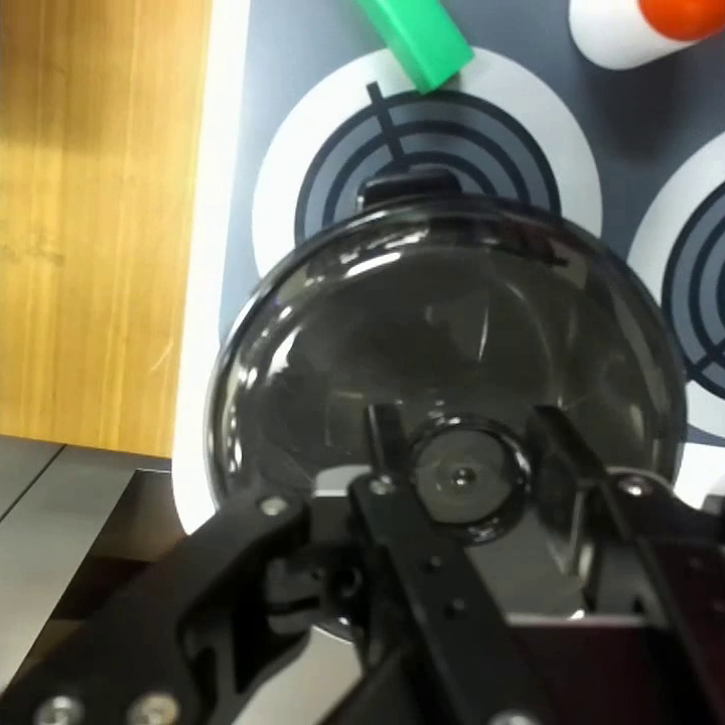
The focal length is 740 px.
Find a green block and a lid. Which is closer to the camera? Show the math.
Green block: pixel (444, 48), depth ≈ 21.2 cm
Lid: pixel (449, 308), depth ≈ 17.8 cm
Depths: 17.8 < 21.2
Closer: lid
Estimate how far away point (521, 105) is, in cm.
24.3
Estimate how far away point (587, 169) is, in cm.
25.0
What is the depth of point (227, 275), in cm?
24.9
